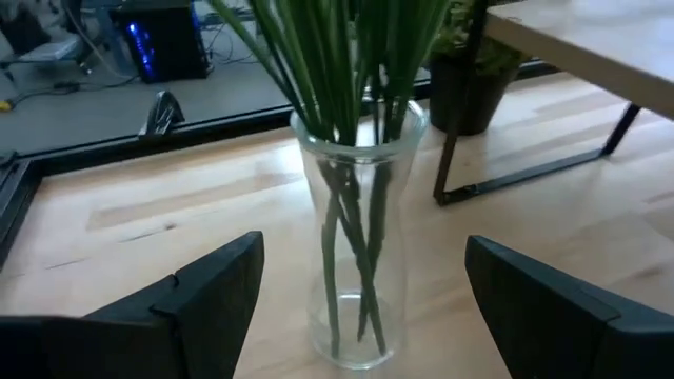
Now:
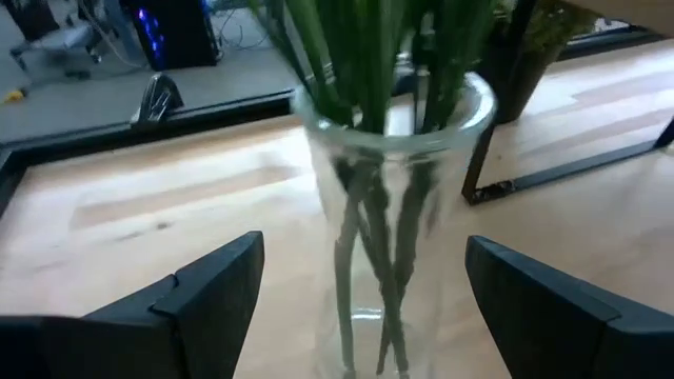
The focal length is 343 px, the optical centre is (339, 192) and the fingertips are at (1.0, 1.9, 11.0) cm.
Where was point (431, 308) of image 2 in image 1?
[398, 284]
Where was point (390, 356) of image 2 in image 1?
[368, 324]
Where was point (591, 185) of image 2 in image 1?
[547, 188]
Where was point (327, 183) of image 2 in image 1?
[316, 182]
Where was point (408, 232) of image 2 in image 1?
[374, 216]
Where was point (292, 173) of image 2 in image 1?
[286, 179]
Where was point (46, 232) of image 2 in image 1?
[65, 233]
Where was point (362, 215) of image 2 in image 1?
[341, 204]
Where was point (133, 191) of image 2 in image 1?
[143, 196]
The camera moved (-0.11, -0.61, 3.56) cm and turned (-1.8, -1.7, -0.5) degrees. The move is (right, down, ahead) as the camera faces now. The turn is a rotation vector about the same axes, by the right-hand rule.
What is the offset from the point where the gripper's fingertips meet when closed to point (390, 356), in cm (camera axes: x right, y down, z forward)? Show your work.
Match in image 1: (368, 324)
Lens distortion: small
Corrected for the turn = (368, 324) rotated by (1.8, 1.7, 0.5) degrees = (377, 312)
Parallax in y = 312 - 356 = -44 px
Pixels from centre = 312 - 192 = 120 px
Depth = (focal length * move down - pixels from centre * move ahead) / parallax = (343 * (-0.61) - 120 * 3.56) / (-44) = (-209.23 - 427.2) / (-44) = -636.43 / (-44) = 14.5 cm
Right of the camera = (x - centre x) * depth / focal length = (390 - 339) * 14.5 / 343 = 2.2 cm
Down from the camera = (y - centre y) * depth / focal length = (356 - 192) * 14.5 / 343 = 6.9 cm
Offset = (right, down, depth) - fingertips = (2.2, 6.9, 14.5) - (1.0, 1.9, 11.0) = (1.2, 5.0, 3.5) cm
Between the fingers? no
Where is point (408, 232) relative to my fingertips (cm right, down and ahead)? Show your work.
Match in image 1: (374, 216)
Lens distortion: small
Corrected for the turn = (374, 216) rotated by (1.8, 1.7, 0.5) degrees = (384, 206)
Parallax in y = 206 - 232 = -26 px
Pixels from centre = 206 - 192 = 14 px
Depth = (focal length * move down - pixels from centre * move ahead) / parallax = (343 * (-0.61) - 14 * 3.56) / (-26) = (-209.23 - 49.84) / (-26) = -259.07 / (-26) = 10.0 cm
Right of the camera = (x - centre x) * depth / focal length = (408 - 339) * 10.0 / 343 = 2.0 cm
Down from the camera = (y - centre y) * depth / focal length = (232 - 192) * 10.0 / 343 = 1.2 cm
Offset = (right, down, depth) - fingertips = (2.0, 1.2, 10.0) - (1.0, 1.9, 11.0) = (1.0, -0.7, -1.0) cm
Between the fingers? maybe
